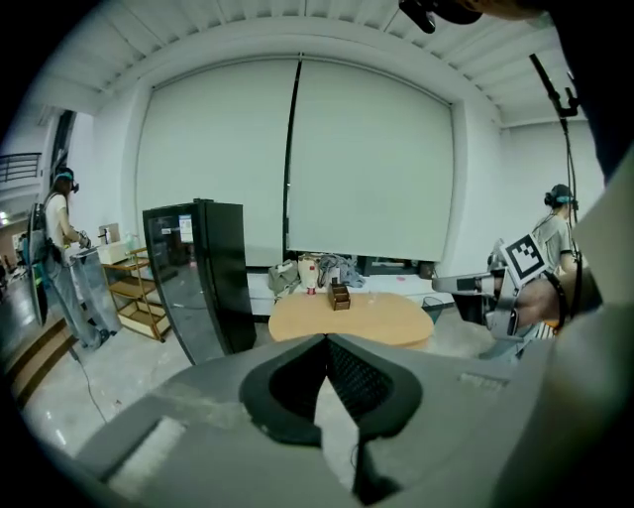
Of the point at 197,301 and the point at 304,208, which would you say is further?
the point at 304,208

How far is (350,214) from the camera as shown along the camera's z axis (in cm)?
135.3

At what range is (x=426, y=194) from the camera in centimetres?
131.7

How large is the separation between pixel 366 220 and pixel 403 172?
63.1cm

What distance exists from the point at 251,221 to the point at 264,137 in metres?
0.745

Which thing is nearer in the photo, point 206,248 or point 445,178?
point 206,248

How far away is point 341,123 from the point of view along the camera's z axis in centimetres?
108.5

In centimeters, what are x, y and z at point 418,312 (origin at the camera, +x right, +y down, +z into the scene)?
(65.0, 36.4, 86.5)

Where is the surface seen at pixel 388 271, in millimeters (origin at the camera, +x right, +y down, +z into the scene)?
(801, 164, 1675)

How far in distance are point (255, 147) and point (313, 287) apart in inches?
48.93

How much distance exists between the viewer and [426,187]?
129.4cm

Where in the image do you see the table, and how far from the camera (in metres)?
(352,317), 0.811 metres

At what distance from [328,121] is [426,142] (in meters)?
1.047

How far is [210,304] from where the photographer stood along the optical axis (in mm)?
591

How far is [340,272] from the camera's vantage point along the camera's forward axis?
1149 mm

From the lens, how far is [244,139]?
100.9 cm

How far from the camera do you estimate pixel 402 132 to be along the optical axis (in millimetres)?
1123

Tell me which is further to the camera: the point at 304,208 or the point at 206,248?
the point at 304,208
